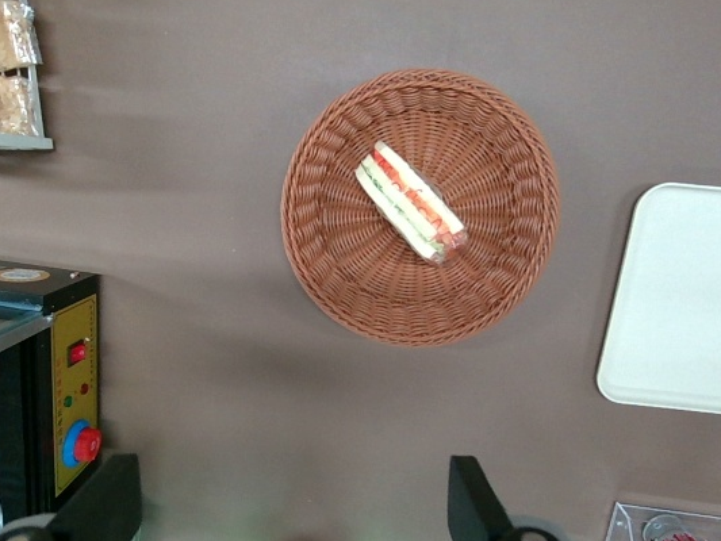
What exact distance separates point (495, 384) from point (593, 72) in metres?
0.37

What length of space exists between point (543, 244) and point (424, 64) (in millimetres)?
234

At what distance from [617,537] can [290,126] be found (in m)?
0.67

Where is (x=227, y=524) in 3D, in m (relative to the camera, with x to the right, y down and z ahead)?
(-0.188, 0.359, 0.716)

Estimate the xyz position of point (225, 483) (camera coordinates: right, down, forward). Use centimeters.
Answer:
(-18.7, 29.5, 70.3)

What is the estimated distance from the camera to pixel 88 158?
0.62m

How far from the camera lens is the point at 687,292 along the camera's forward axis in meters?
0.62

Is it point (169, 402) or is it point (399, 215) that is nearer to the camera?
point (399, 215)

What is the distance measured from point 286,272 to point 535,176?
302 millimetres

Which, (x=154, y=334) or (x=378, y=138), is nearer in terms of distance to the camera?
(x=378, y=138)

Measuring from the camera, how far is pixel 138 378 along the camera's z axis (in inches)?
26.63

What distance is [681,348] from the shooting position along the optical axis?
2.089 ft

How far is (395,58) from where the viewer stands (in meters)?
0.59

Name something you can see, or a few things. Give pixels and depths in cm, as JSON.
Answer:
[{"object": "basket", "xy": [336, 254], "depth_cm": 61.8}, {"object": "sandwich", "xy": [411, 202], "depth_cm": 52.0}]

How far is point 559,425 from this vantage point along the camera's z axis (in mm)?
666

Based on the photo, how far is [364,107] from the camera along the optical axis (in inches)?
21.97

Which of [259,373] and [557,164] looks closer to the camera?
[557,164]

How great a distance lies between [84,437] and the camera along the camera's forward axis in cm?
61.7
